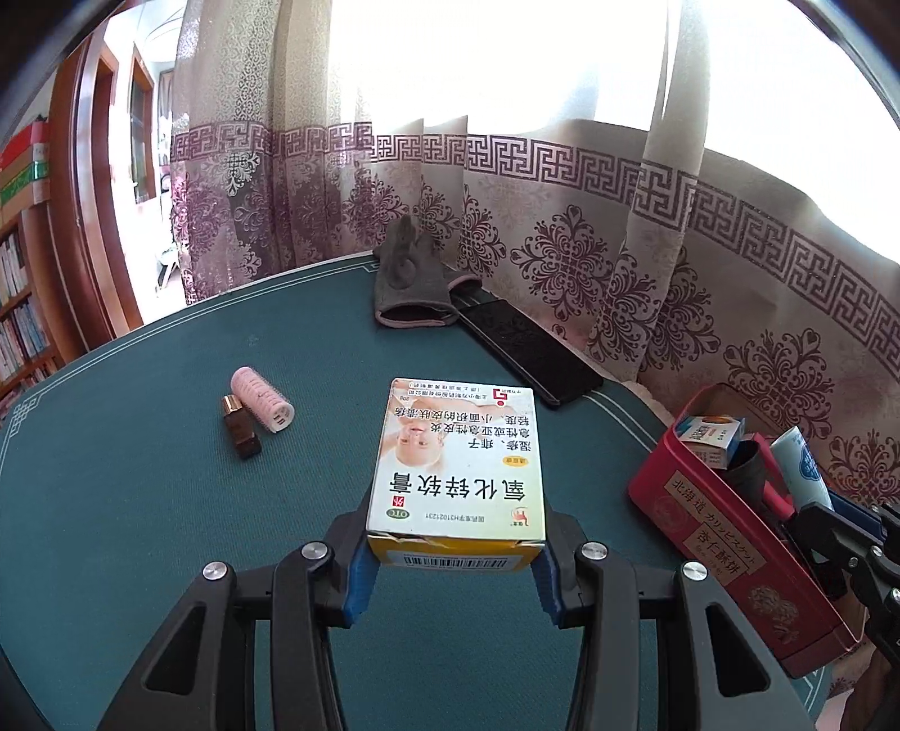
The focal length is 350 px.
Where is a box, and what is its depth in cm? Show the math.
Position in the image: (457, 488)
Edge pixels: (375, 472), (541, 478)
Size in the image = sqrt((541 - 375)^2 + (478 - 472)^2) = 166 px
True size ≈ 4.4 cm
Distance = focal length * true size / size in the image = 350 * 4.4 / 166 = 9.3 cm
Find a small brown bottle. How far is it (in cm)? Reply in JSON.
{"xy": [239, 422], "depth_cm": 22.6}
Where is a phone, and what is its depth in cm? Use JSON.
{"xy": [532, 353], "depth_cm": 33.8}
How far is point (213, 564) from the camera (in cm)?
6.6
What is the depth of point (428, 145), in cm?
42.0
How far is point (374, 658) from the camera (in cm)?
14.2
